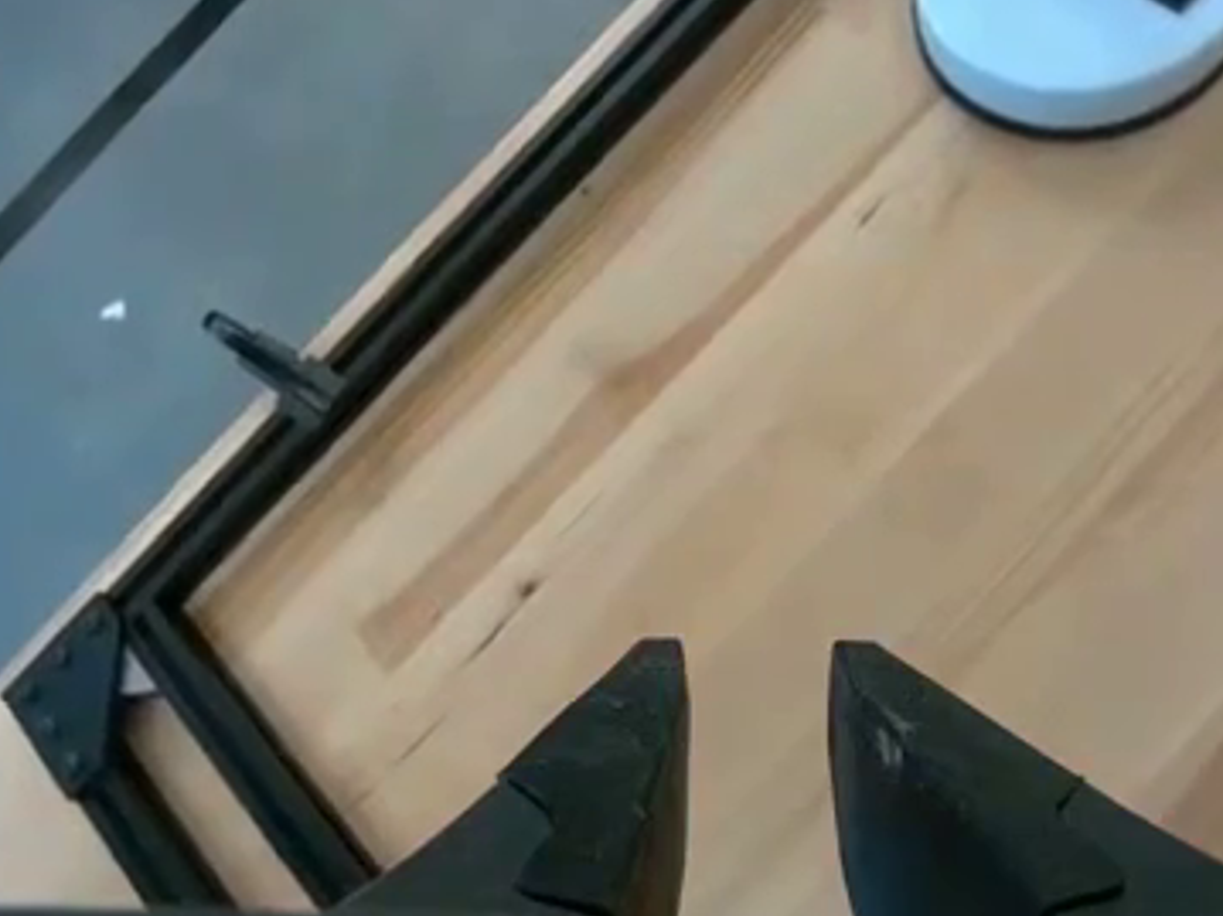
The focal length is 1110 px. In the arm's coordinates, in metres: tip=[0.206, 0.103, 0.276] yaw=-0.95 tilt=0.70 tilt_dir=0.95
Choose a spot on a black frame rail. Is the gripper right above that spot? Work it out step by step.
Black frame rail: pixel (69, 696)
Where the gripper would land: (927, 807)
Gap right in the image ~ -0.341 m
Gap up in the image ~ 0.049 m
Image right, in the arm's axes = (cos(yaw), sin(yaw)) = (cos(-0.95), sin(-0.95)) = (0.582, -0.813)
Image up, in the arm's axes = (-sin(yaw), cos(yaw)) = (0.813, 0.582)
Move = gap right * image right + gap up * image up = -0.341 * (0.582, -0.813) + 0.049 * (0.813, 0.582) = (-0.159, 0.306) m
Target = tip + move = (0.206, 0.103) + (-0.159, 0.306) = (0.047, 0.409) m
Distance to move = sqrt((-0.159)**2 + 0.306**2) = 0.345 m
Lined up (within 0.02 m)? 0.345 >= 0.02, so no
